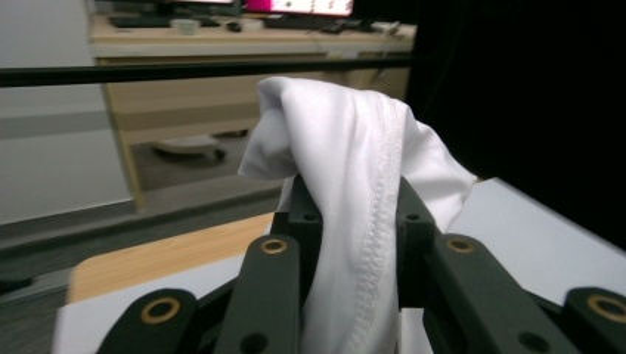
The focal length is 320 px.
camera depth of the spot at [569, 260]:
52.0 centimetres
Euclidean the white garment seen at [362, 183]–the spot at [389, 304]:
3.1 centimetres
